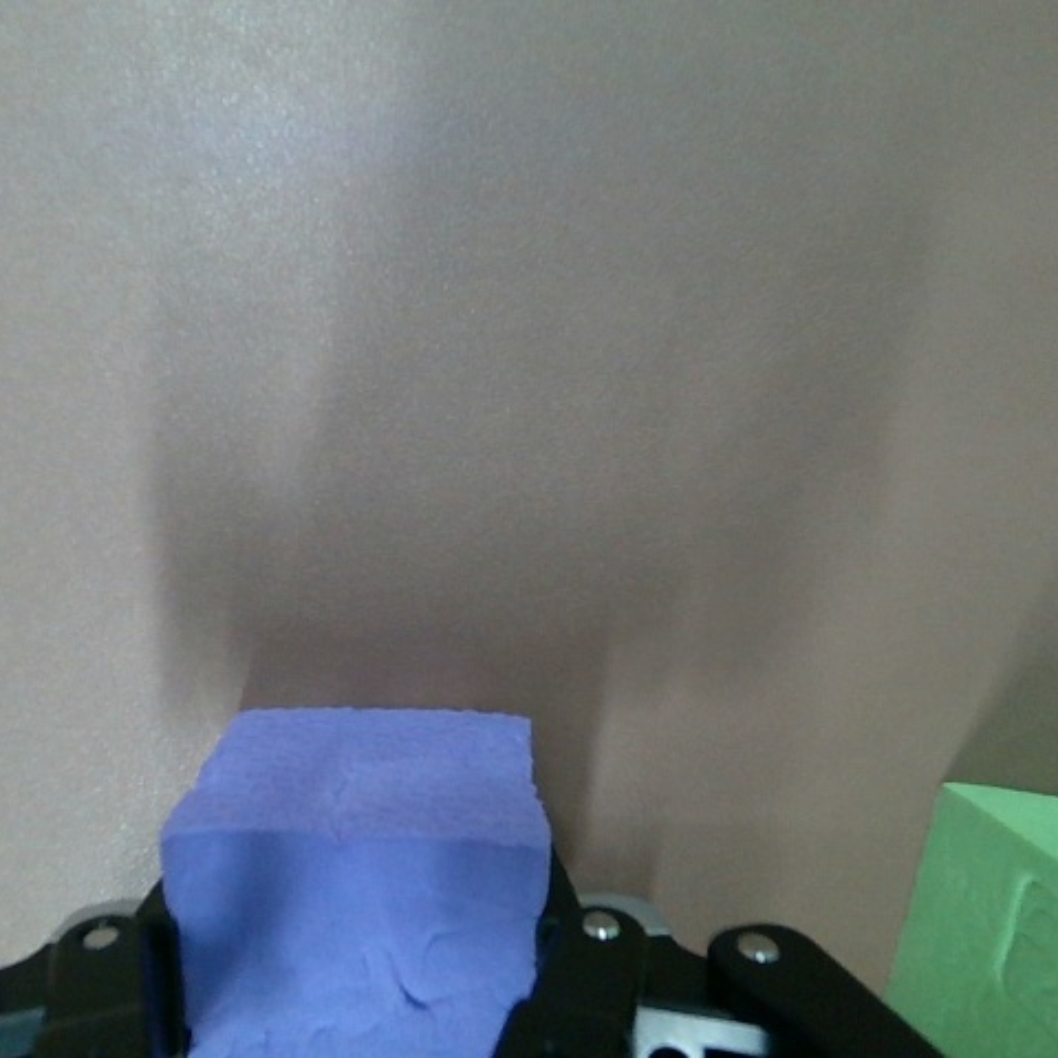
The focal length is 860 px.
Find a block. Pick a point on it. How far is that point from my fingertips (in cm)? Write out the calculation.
Where the fingertips would meet: at (374, 842), depth ≈ 16.4 cm
Block: at (353, 854), depth ≈ 11.4 cm
Forward = object depth − fingertip depth = 11.4 − 16.4 = -5.0 cm
Right of the fingertips ≈ 0.1 cm
Down from the fingertips ≈ -1.7 cm
Total distance = √(forward² + right² + down²) = √((-5.0)² + 0.1² + (-1.7)²) = 5.3 cm
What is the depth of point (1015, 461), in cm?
17.4
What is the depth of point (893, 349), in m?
0.17
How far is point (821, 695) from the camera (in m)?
0.18
